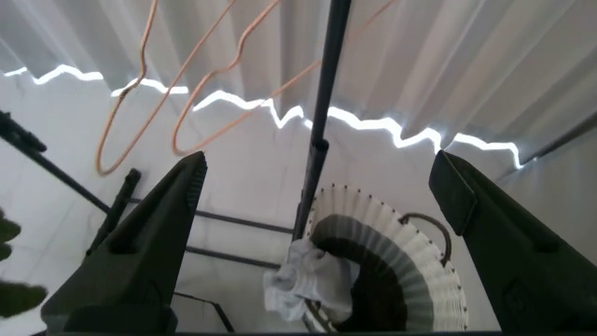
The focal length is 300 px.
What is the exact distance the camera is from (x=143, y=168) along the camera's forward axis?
1262mm

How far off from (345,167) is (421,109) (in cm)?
39.0

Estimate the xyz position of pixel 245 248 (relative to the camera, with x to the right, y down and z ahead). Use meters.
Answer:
(-0.183, 0.296, 1.124)

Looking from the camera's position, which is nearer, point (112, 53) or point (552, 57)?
point (552, 57)

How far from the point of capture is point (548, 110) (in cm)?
116.6

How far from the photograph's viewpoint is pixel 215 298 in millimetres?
1044

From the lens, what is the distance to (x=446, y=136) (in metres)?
1.34

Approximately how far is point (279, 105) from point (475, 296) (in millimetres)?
1066

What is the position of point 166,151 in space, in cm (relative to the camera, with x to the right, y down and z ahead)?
(-55.5, -7.6, 130.3)

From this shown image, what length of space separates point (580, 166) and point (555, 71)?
13.04 inches

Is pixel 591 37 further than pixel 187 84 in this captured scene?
No

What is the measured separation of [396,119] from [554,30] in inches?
23.42

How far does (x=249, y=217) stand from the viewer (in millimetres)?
1184

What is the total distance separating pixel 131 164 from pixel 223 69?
558mm

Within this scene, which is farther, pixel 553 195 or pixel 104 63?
pixel 104 63

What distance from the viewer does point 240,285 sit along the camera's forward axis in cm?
106.7

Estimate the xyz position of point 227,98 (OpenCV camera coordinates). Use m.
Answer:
(-0.317, -0.331, 1.414)

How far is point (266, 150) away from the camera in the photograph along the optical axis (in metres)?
1.32

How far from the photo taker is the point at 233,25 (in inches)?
42.08

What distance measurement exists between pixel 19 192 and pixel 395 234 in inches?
56.06

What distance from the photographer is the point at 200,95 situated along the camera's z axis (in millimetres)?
1388
